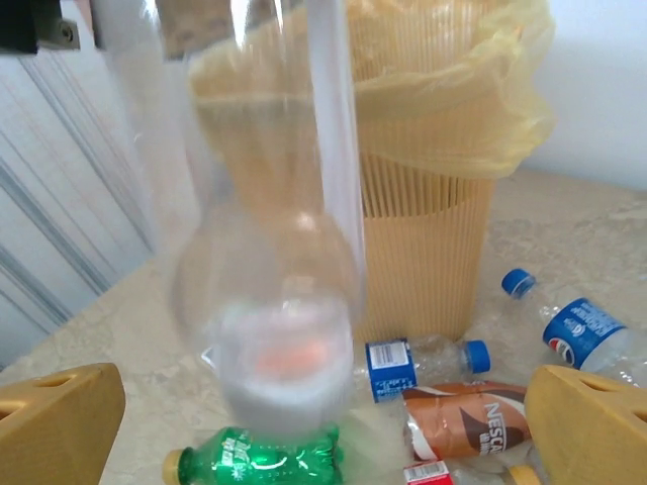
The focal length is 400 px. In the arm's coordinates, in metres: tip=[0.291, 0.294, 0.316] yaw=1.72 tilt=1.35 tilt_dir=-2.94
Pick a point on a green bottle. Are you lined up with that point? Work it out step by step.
Green bottle: at (268, 457)
Spot straight below the gripper: below the picture
Offset right in the picture ≈ -0.103 m
Offset up in the picture ≈ 0.084 m
Picture right, in the arm's axes = (cos(yaw), sin(yaw)) = (cos(1.72), sin(1.72)) = (-0.149, 0.989)
Picture up, in the arm's axes = (-sin(yaw), cos(yaw)) = (-0.989, -0.149)
Move = offset right × picture right + offset up × picture up = -0.103 × (-0.149, 0.989) + 0.084 × (-0.989, -0.149) = (-0.068, -0.114) m
Target = tip + move = (0.291, 0.294) + (-0.068, -0.114) = (0.223, 0.180) m
Length of the move = √((-0.068)² + (-0.114)²) = 0.133 m
Lined up (within 0.02 m)? 0.133 ≥ 0.02, so no
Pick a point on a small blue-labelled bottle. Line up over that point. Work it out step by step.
Small blue-labelled bottle: at (420, 357)
Spot straight below the gripper: below the picture
Offset right in the picture ≈ 0.034 m
Offset up in the picture ≈ 0.164 m
Picture right, in the arm's axes = (cos(yaw), sin(yaw)) = (cos(1.72), sin(1.72)) = (-0.149, 0.989)
Picture up, in the arm's axes = (-sin(yaw), cos(yaw)) = (-0.989, -0.149)
Move = offset right × picture right + offset up × picture up = 0.034 × (-0.149, 0.989) + 0.164 × (-0.989, -0.149) = (-0.167, 0.009) m
Target = tip + move = (0.291, 0.294) + (-0.167, 0.009) = (0.124, 0.303) m
Length of the move = √((-0.167)² + 0.009²) = 0.167 m
Lined up to begin with (within 0.02 m)? 0.167 ≥ 0.02, so no
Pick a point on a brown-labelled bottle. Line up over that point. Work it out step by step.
Brown-labelled bottle: at (470, 424)
Spot straight below the gripper: below the picture
Offset right in the picture ≈ 0.062 m
Offset up in the picture ≈ 0.097 m
Picture right, in the arm's axes = (cos(yaw), sin(yaw)) = (cos(1.72), sin(1.72)) = (-0.149, 0.989)
Picture up, in the arm's axes = (-sin(yaw), cos(yaw)) = (-0.989, -0.149)
Move = offset right × picture right + offset up × picture up = 0.062 × (-0.149, 0.989) + 0.097 × (-0.989, -0.149) = (-0.105, 0.047) m
Target = tip + move = (0.291, 0.294) + (-0.105, 0.047) = (0.186, 0.341) m
Length of the move = √((-0.105)² + 0.047²) = 0.115 m
Lined up to begin with (within 0.02 m)? 0.115 ≥ 0.02, so no
